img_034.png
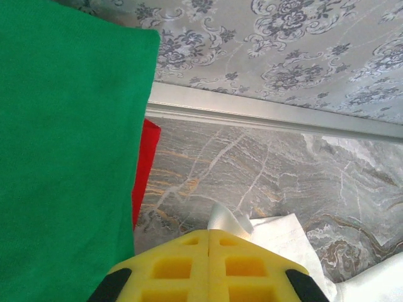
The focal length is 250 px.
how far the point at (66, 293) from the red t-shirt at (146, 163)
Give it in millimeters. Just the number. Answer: 92
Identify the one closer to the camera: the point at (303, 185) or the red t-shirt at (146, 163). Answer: red t-shirt at (146, 163)
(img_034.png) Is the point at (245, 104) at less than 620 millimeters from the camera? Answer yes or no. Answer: yes
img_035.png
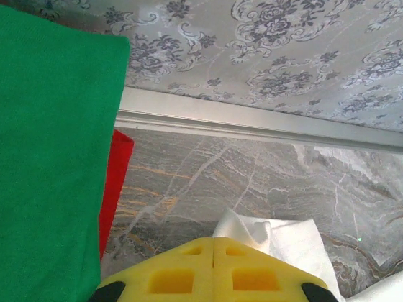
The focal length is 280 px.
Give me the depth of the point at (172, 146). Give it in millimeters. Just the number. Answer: 214
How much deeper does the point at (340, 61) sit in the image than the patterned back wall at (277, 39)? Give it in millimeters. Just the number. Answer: 29
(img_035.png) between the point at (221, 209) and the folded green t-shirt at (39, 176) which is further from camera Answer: point at (221, 209)
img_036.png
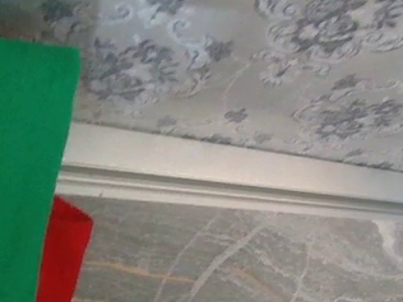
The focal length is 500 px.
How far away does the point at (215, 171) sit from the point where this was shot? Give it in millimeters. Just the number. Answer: 263
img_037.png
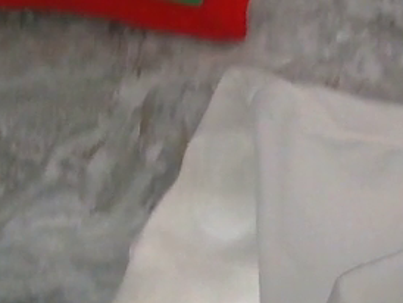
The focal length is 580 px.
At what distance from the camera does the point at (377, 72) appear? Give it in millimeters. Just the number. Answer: 281
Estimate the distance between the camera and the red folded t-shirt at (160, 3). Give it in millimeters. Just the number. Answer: 268
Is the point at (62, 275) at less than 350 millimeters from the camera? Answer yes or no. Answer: yes
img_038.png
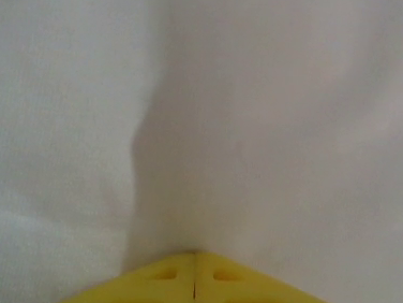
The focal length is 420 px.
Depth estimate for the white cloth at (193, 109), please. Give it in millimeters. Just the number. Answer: 96
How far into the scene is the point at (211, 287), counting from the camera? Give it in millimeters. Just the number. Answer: 76
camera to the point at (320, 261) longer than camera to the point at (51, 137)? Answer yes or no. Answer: yes
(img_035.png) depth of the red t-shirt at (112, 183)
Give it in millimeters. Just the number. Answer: 178
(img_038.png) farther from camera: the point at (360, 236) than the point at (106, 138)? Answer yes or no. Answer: yes
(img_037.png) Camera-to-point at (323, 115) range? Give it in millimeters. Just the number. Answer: 272
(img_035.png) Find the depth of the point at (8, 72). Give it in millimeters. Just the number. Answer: 104
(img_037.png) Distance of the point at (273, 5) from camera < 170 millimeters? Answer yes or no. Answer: no
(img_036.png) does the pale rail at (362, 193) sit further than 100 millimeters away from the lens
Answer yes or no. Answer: yes
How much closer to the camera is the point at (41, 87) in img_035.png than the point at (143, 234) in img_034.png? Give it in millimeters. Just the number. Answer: 66
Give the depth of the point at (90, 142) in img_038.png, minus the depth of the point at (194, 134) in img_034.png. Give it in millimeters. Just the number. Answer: -119
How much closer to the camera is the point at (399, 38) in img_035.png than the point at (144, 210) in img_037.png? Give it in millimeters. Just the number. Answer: 85
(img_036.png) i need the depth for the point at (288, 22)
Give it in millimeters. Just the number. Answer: 173
